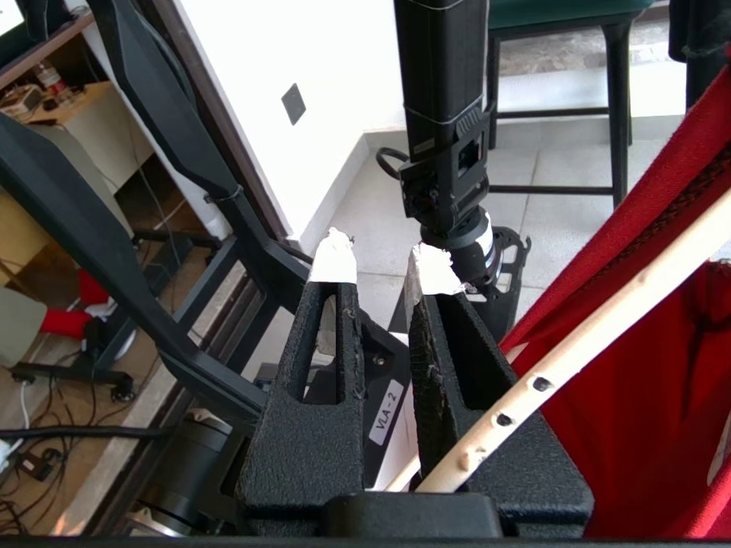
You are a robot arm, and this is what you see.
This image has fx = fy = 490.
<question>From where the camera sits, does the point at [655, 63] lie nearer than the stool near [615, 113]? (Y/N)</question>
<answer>N</answer>
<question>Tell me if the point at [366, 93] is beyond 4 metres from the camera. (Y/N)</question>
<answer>N</answer>
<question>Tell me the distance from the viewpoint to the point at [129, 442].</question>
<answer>113.6 centimetres</answer>
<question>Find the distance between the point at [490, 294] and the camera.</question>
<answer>62.0 centimetres</answer>
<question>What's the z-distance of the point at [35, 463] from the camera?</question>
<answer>115.2 centimetres</answer>
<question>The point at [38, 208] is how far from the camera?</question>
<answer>17.4 centimetres</answer>
